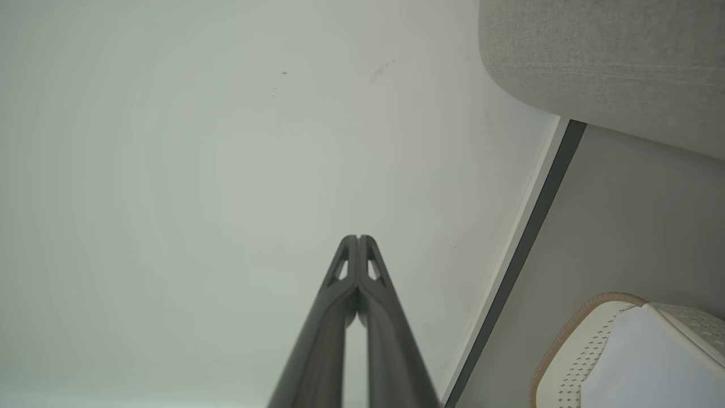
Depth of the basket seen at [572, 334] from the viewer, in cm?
37.5 cm

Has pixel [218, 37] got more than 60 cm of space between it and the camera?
no

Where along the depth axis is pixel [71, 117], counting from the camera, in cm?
48.4 cm

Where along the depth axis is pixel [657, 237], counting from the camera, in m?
0.409 m

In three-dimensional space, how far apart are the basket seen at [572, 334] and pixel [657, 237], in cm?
22.0 cm

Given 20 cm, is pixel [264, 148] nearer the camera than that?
no

